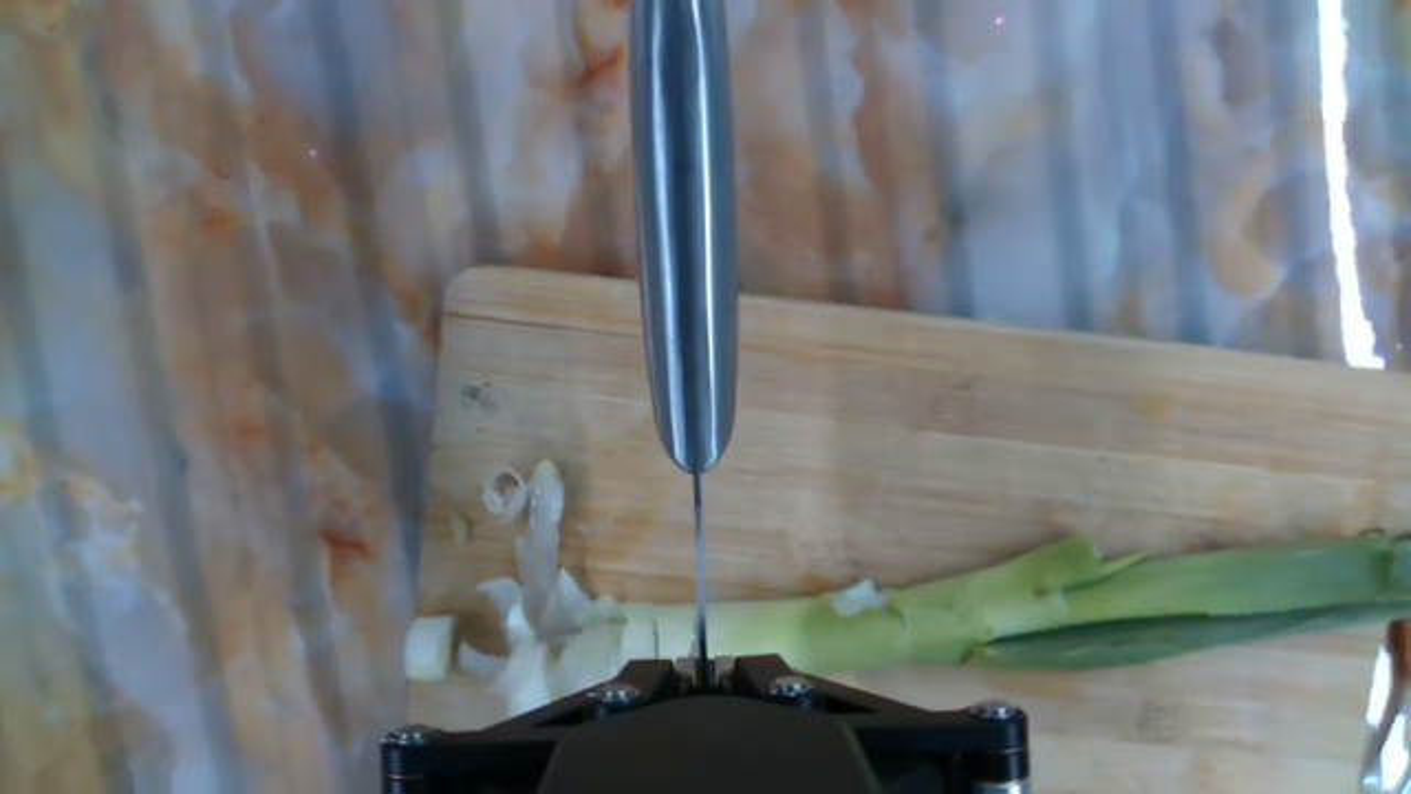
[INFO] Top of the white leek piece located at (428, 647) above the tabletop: 0.030 m
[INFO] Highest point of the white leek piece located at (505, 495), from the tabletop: 0.019 m
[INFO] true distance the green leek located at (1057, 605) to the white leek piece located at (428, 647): 0.205 m
